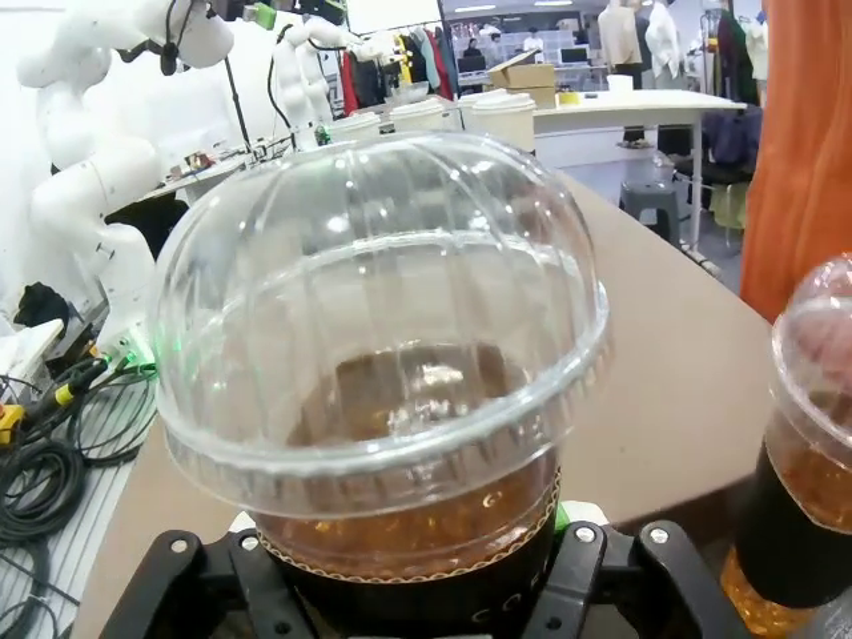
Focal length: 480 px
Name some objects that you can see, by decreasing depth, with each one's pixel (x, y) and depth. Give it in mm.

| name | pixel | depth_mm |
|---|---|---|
| computer monitor | [574, 53] | 4844 |
| dress form mannequin | [621, 48] | 4151 |
| red garment | [350, 101] | 3899 |
| red garment | [445, 89] | 3780 |
| dress form mannequin | [662, 37] | 3181 |
| dress form mannequin | [756, 43] | 2790 |
| white table | [196, 185] | 2267 |
| gray plastic stool | [660, 197] | 2119 |
| white paper cup | [617, 83] | 1954 |
| white table | [634, 108] | 1707 |
| cardboard box | [517, 75] | 1609 |
| white paper cup | [466, 103] | 722 |
| white paper cup | [427, 115] | 704 |
| white paper cup | [506, 117] | 597 |

